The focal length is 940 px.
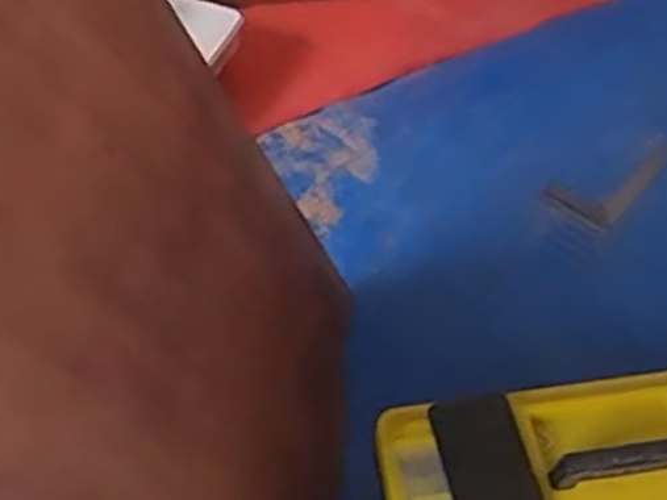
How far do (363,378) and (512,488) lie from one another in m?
0.34

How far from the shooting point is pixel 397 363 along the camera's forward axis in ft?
3.60

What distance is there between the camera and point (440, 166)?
1277mm

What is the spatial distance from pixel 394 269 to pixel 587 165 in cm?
29.8

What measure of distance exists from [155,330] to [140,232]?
7.5 cm

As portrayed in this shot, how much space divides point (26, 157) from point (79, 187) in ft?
0.17

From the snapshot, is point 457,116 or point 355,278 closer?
point 355,278

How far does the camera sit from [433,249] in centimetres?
120.3

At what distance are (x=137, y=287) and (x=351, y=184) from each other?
1.853 feet

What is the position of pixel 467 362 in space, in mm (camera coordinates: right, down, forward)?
(156, 130, 1090)

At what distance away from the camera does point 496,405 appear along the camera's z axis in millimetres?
824

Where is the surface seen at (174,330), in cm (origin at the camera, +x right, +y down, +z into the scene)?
(-12.0, 6.1, 70.8)

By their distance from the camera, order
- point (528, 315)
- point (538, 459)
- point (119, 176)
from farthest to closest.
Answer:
point (528, 315), point (538, 459), point (119, 176)

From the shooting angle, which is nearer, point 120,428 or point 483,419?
point 120,428

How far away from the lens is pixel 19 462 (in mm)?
533

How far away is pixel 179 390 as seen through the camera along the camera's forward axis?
2.294 ft

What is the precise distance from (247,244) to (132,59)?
7.95 inches

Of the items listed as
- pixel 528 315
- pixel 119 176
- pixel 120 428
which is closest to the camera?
pixel 120 428

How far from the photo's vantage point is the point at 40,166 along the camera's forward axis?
609mm

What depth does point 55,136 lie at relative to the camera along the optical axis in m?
0.63

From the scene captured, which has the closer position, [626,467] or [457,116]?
[626,467]

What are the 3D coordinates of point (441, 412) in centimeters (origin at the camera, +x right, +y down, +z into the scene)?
(9.3, 14.0, 81.0)

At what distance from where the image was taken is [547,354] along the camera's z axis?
107.7cm
